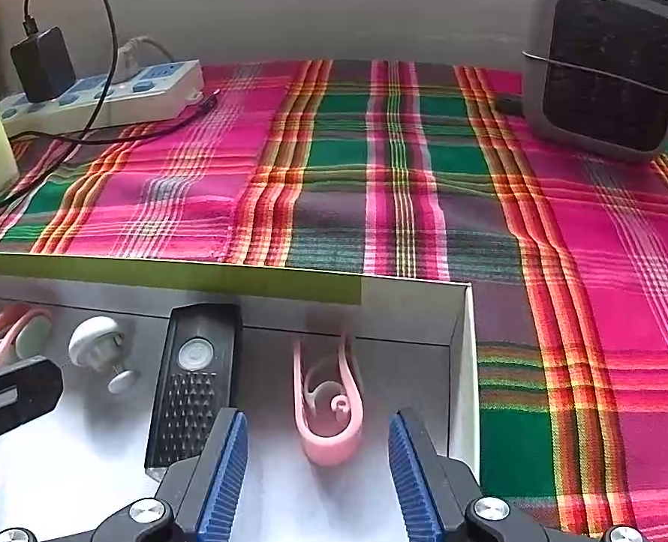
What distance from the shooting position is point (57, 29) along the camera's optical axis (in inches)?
13.28

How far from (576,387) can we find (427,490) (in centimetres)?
10.6

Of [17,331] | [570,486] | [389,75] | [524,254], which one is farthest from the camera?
[389,75]

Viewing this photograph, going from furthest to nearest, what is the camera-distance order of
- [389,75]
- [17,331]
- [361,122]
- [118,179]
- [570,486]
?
[389,75] > [361,122] > [118,179] > [17,331] > [570,486]

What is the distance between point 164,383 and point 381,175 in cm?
17.1

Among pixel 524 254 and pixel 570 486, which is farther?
pixel 524 254

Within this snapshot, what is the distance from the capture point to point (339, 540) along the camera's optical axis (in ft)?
0.41

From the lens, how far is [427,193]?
0.25 metres

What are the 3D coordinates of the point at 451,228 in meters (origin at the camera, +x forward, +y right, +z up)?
(0.225, 0.058, 0.022)

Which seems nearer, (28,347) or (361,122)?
(28,347)

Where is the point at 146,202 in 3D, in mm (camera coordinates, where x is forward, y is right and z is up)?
(254, -109, 42)

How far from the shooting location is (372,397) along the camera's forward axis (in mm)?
160

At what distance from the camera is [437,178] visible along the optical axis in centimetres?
25.7

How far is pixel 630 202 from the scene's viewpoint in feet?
0.81

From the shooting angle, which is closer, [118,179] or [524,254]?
[524,254]

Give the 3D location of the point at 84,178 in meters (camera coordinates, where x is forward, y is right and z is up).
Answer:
(0.284, -0.172, 0.068)

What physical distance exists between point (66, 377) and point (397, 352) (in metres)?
0.14

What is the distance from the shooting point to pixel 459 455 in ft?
0.42

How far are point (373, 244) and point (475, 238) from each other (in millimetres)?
50

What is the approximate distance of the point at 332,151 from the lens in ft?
0.94

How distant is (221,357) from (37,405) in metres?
0.06

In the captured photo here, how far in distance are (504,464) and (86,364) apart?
16.1cm

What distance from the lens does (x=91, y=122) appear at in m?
0.32
